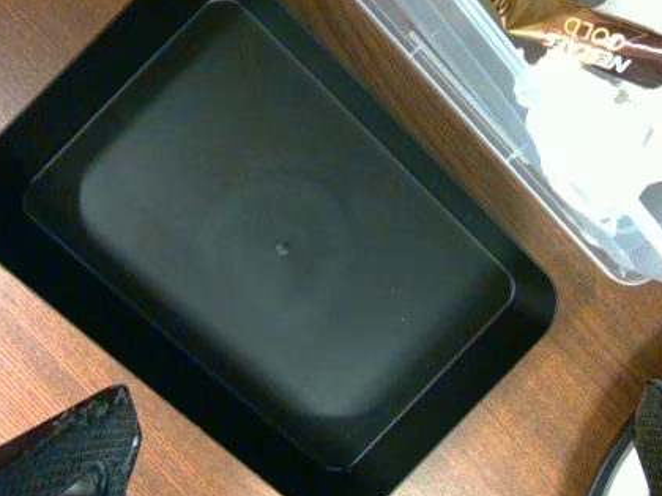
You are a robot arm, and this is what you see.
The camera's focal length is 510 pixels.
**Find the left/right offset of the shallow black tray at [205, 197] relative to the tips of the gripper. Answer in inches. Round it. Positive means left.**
+4

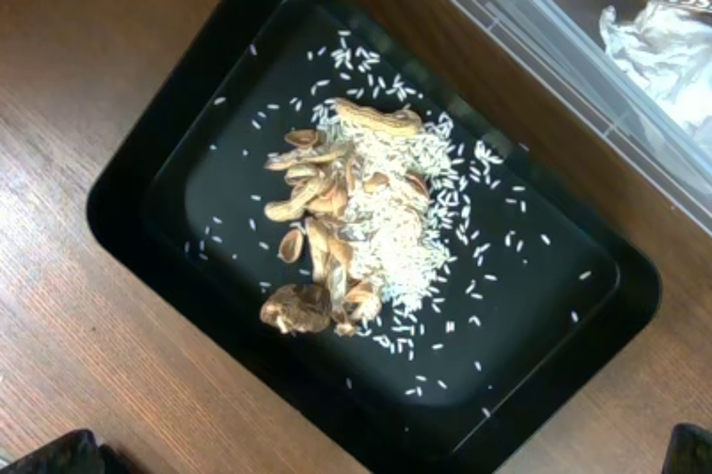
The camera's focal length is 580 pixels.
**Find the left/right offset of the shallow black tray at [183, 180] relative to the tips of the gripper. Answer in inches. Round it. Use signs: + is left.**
+5

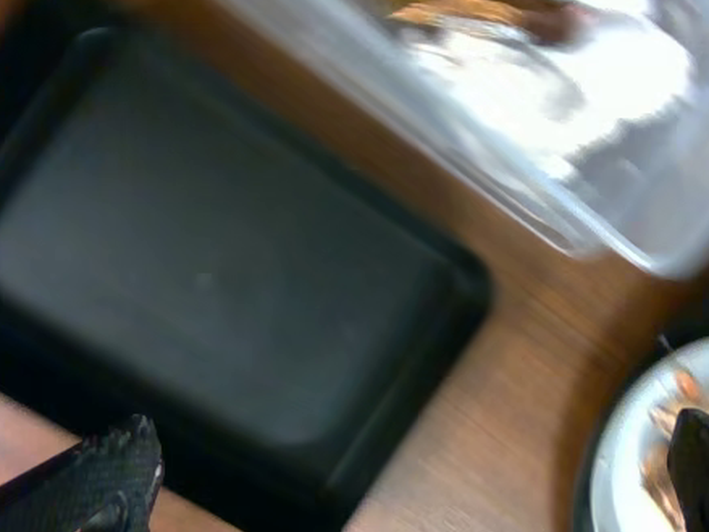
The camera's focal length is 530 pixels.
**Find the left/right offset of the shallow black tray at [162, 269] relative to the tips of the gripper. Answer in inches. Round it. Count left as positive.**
+6

